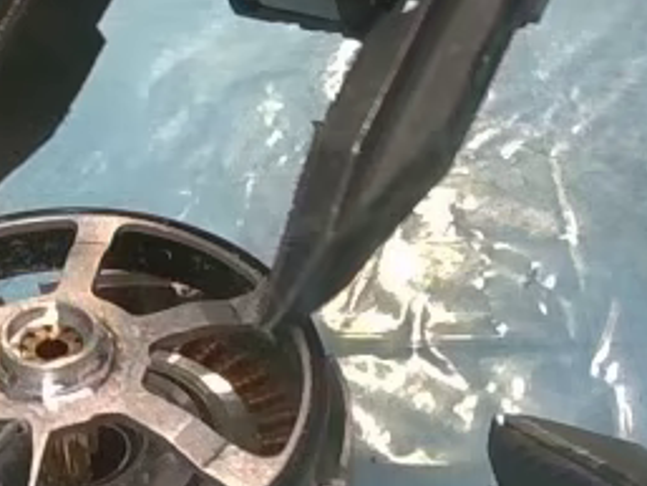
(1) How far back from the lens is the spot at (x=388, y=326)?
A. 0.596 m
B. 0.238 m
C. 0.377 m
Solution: B. 0.238 m
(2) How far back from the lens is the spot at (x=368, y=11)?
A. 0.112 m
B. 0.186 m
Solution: B. 0.186 m
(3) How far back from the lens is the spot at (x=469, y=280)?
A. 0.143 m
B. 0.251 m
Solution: B. 0.251 m
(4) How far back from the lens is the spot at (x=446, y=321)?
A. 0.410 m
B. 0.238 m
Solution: B. 0.238 m
